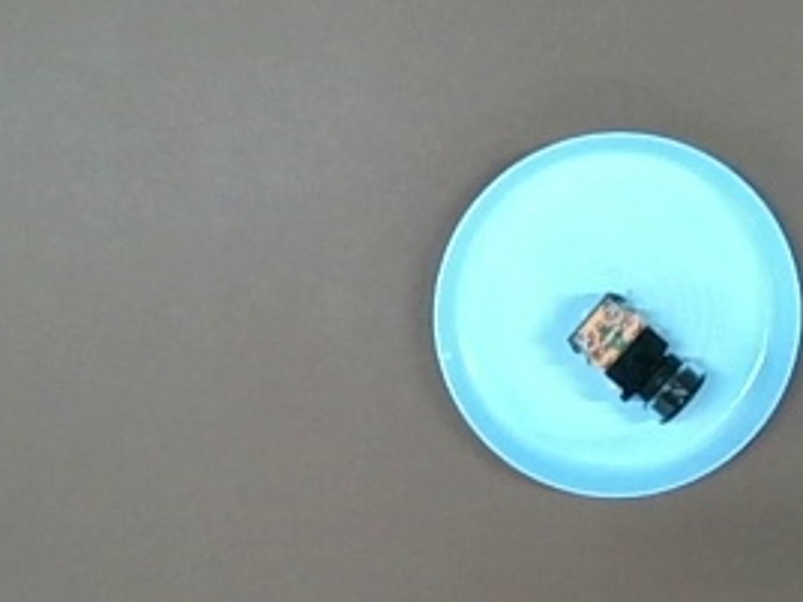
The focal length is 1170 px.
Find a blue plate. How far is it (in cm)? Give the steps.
Location: (627, 214)
Edges: (435, 314), (801, 314)
Size in the image = 801 − 435 = 366 px
True size ≈ 18.6 cm
Distance = focal length × true size / size in the image = 1170 × 18.6 / 366 = 59.5 cm
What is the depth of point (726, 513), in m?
0.618
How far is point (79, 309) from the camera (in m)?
0.617
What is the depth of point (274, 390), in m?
0.619
